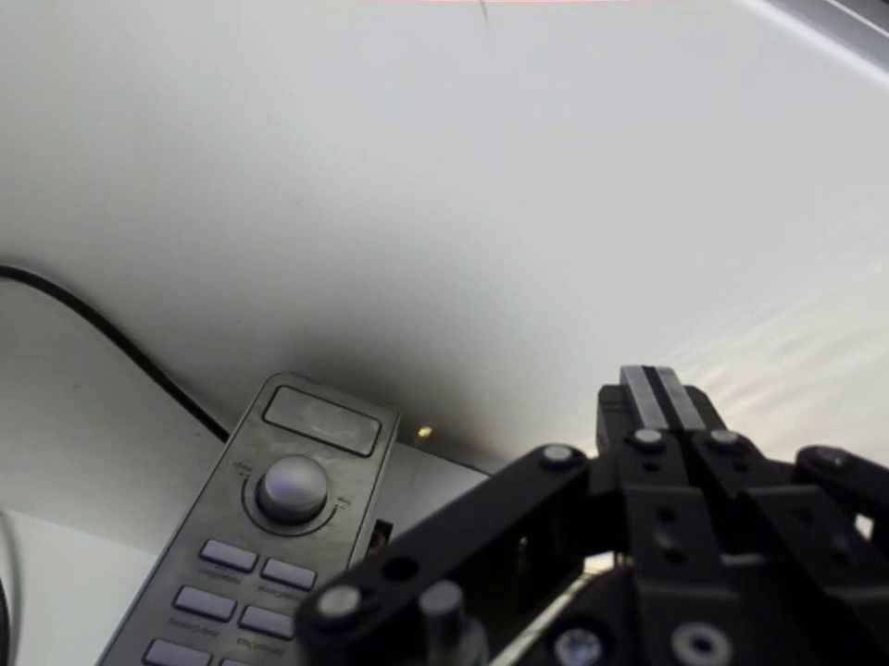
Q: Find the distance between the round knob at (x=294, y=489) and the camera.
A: Estimated at 30.2 centimeters.
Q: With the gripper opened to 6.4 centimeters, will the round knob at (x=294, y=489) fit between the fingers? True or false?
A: True.
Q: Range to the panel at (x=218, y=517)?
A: Roughly 29.0 centimeters from the viewpoint.
